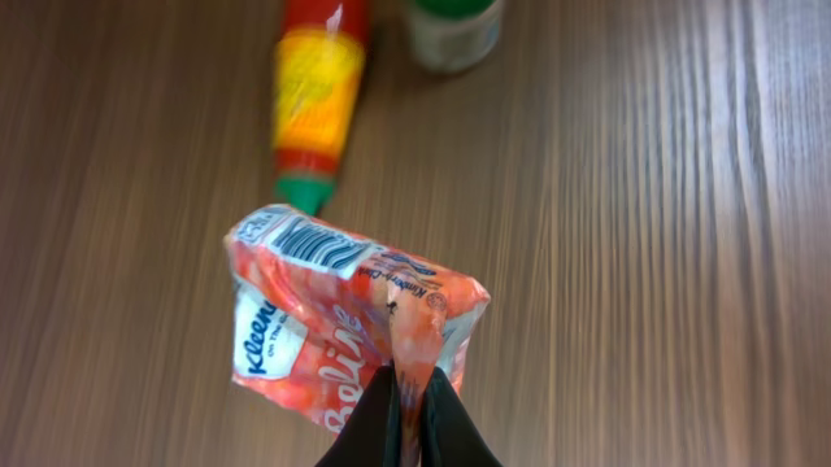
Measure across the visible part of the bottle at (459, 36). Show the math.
Physical span ≈ 6.2 cm
Opposite edges: (410, 36), (497, 36)
Apparent span = 497 - 410 = 87 px
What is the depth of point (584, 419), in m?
0.269
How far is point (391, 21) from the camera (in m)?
0.334
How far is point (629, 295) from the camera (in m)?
0.277
